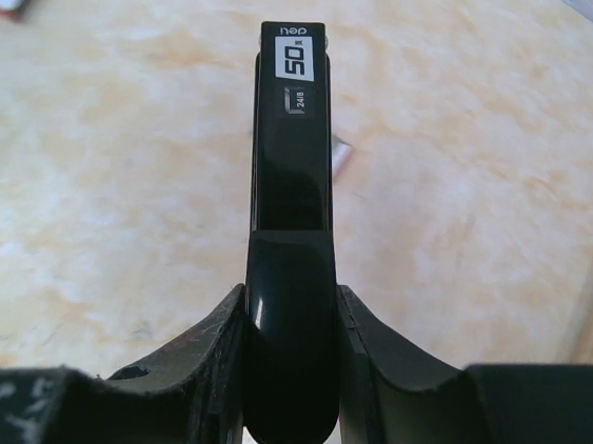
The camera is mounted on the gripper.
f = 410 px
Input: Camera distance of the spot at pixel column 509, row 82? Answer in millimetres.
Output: 361 mm
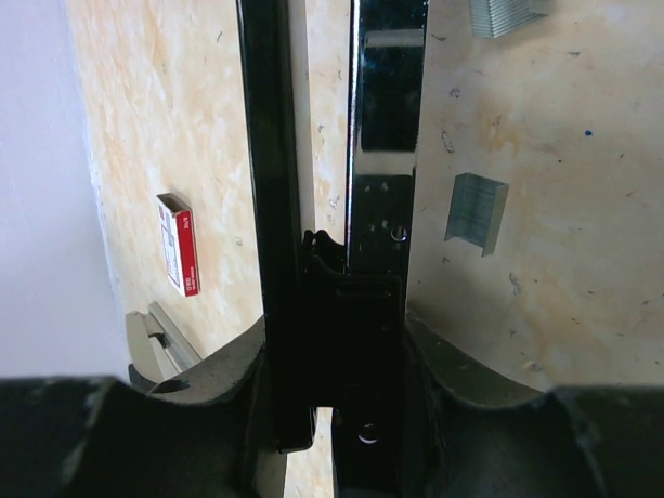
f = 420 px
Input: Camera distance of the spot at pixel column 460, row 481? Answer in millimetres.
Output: 60 mm
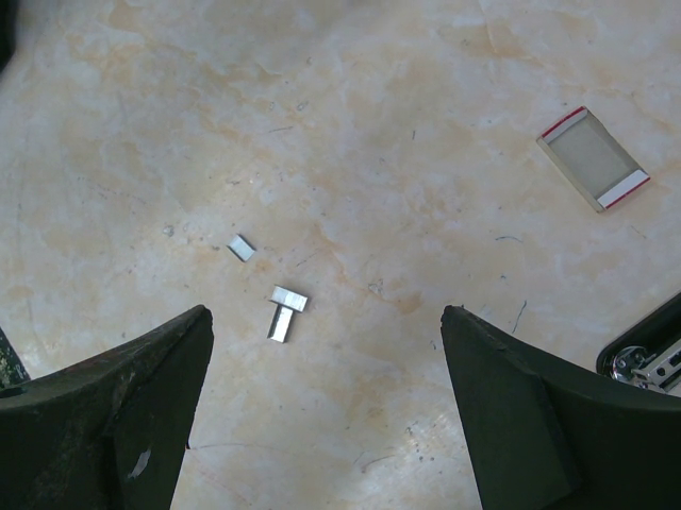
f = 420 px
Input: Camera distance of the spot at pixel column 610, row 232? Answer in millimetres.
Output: 286 mm
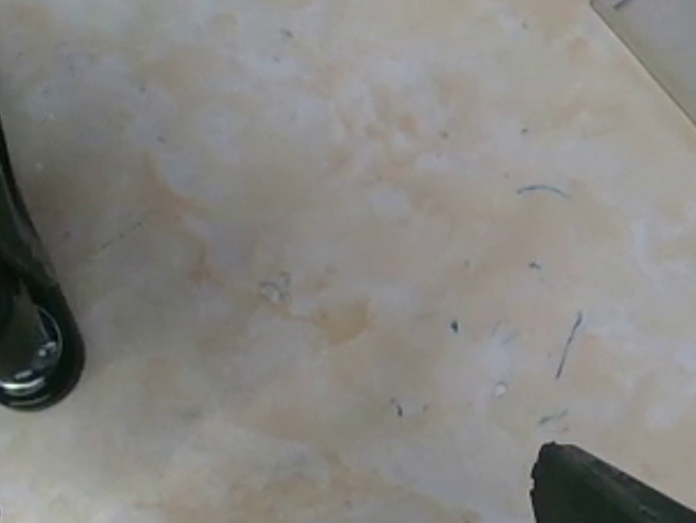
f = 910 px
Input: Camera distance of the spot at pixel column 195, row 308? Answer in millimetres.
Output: 307 mm
